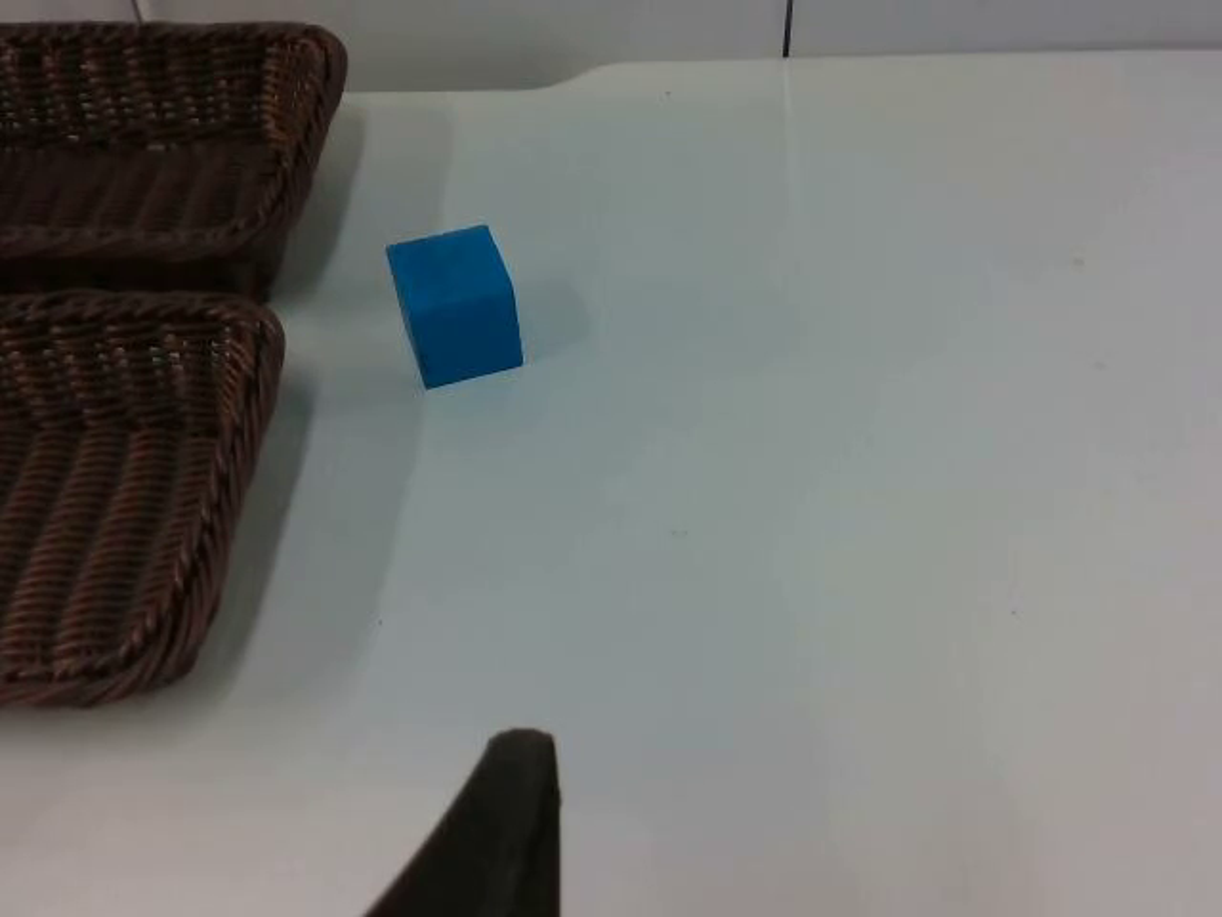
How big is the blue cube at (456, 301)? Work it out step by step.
Real size: about 6.6 cm
Edges: (441, 236), (475, 375)
Apparent size = sqrt((475 - 441)^2 + (375 - 236)^2) = 143 px
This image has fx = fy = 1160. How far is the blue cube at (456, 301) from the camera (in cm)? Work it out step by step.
Distance from the camera = focal length * real size / apparent size = 1160 * 6.6 / 143 = 53.5 cm
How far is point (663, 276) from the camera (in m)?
0.595
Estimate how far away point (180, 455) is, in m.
0.508
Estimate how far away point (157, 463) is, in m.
0.505
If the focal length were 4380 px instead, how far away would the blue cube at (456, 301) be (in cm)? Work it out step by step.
Distance from the camera = focal length * real size / apparent size = 4380 * 6.6 / 143 = 202.2 cm
